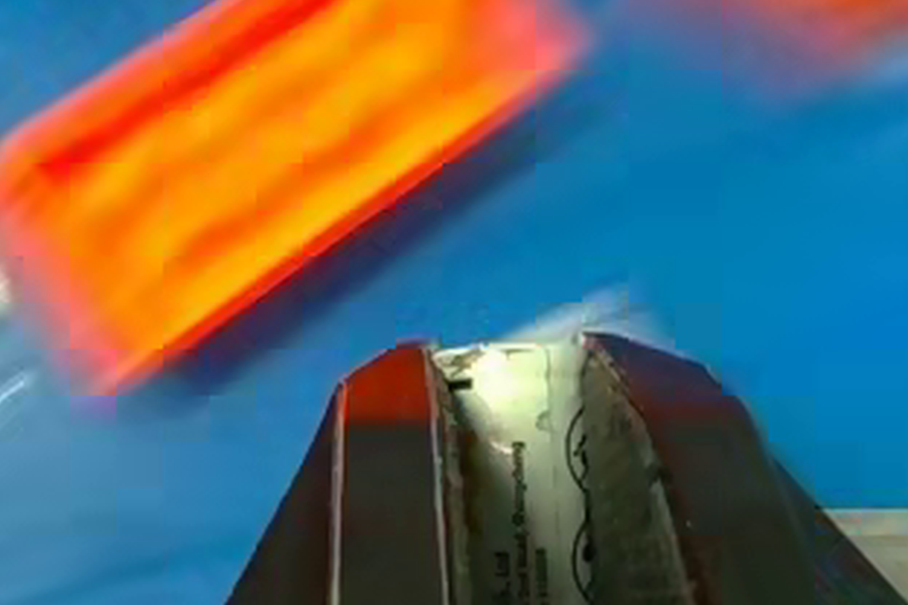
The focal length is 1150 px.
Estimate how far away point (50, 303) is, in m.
0.128
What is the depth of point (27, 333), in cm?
12.8
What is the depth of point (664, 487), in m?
0.072
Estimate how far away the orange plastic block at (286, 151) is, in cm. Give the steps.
Physical size ≈ 3.2 cm
Edge pixels: (194, 21), (346, 235)
Size in the image = sqrt((346 - 194)^2 + (235 - 21)^2) = 262 px
Depth = focal length * physical size / size in the image = 1150 * 3.2 / 262 = 14.0 cm
